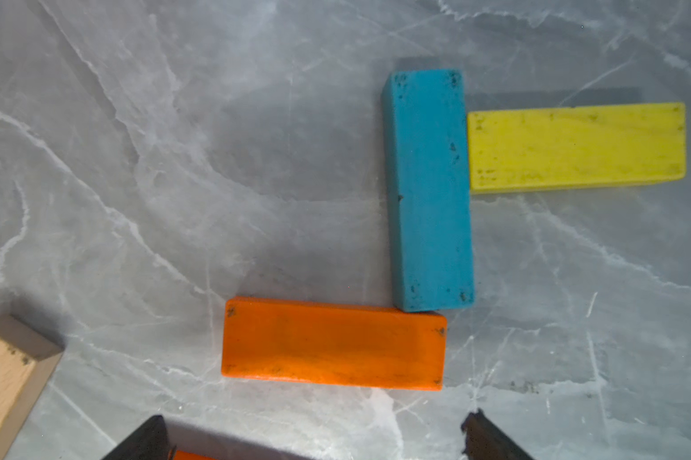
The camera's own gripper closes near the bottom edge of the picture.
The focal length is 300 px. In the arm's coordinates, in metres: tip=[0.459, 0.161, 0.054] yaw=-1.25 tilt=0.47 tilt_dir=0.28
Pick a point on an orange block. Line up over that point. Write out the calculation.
Orange block: pixel (286, 340)
Going straight down, the gripper lands at: (317, 382)
Gap right in the picture ≈ -0.013 m
Gap up in the picture ≈ 0.021 m
Picture right, in the arm's axes = (cos(yaw), sin(yaw)) = (cos(-1.25), sin(-1.25)) = (0.315, -0.949)
Picture up, in the arm's axes = (-sin(yaw), cos(yaw)) = (0.949, 0.315)
Move = gap right × picture right + gap up × picture up = -0.013 × (0.315, -0.949) + 0.021 × (0.949, 0.315) = (0.016, 0.019) m
Goal = tip + move = (0.459, 0.161) + (0.016, 0.019) = (0.475, 0.180) m
Length of the move = √(0.016² + 0.019²) = 0.025 m
Lined up before moving (within 0.02 m)? 0.025 ≥ 0.02, so no
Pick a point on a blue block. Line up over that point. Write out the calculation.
Blue block: pixel (423, 95)
Going straight down, the gripper lands at: (317, 382)
Gap right in the picture ≈ 0.042 m
Gap up in the picture ≈ 0.114 m
Picture right, in the arm's axes = (cos(yaw), sin(yaw)) = (cos(-1.25), sin(-1.25)) = (0.315, -0.949)
Picture up, in the arm's axes = (-sin(yaw), cos(yaw)) = (0.949, 0.315)
Move = gap right × picture right + gap up × picture up = 0.042 × (0.315, -0.949) + 0.114 × (0.949, 0.315) = (0.121, -0.004) m
Goal = tip + move = (0.459, 0.161) + (0.121, -0.004) = (0.580, 0.157) m
Length of the move = √(0.121² + (-0.004)²) = 0.121 m
Lined up before moving (within 0.02 m)? 0.121 ≥ 0.02, so no
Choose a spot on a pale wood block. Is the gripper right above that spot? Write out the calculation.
Pale wood block: pixel (3, 361)
Going straight down, the gripper lands at: (317, 382)
Gap right in the picture ≈ -0.124 m
Gap up in the picture ≈ 0.014 m
Picture right, in the arm's axes = (cos(yaw), sin(yaw)) = (cos(-1.25), sin(-1.25)) = (0.315, -0.949)
Picture up, in the arm's axes = (-sin(yaw), cos(yaw)) = (0.949, 0.315)
Move = gap right × picture right + gap up × picture up = -0.124 × (0.315, -0.949) + 0.014 × (0.949, 0.315) = (-0.026, 0.122) m
Goal = tip + move = (0.459, 0.161) + (-0.026, 0.122) = (0.433, 0.283) m
Length of the move = √((-0.026)² + 0.122²) = 0.125 m
Lined up (within 0.02 m)? 0.125 ≥ 0.02, so no
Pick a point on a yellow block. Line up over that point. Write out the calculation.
Yellow block: pixel (592, 145)
Going straight down, the gripper lands at: (317, 382)
Gap right in the picture ≈ 0.112 m
Gap up in the picture ≈ 0.096 m
Picture right, in the arm's axes = (cos(yaw), sin(yaw)) = (cos(-1.25), sin(-1.25)) = (0.315, -0.949)
Picture up, in the arm's axes = (-sin(yaw), cos(yaw)) = (0.949, 0.315)
Move = gap right × picture right + gap up × picture up = 0.112 × (0.315, -0.949) + 0.096 × (0.949, 0.315) = (0.126, -0.076) m
Goal = tip + move = (0.459, 0.161) + (0.126, -0.076) = (0.585, 0.085) m
Length of the move = √(0.126² + (-0.076)²) = 0.147 m
Lined up before moving (within 0.02 m)? 0.147 ≥ 0.02, so no
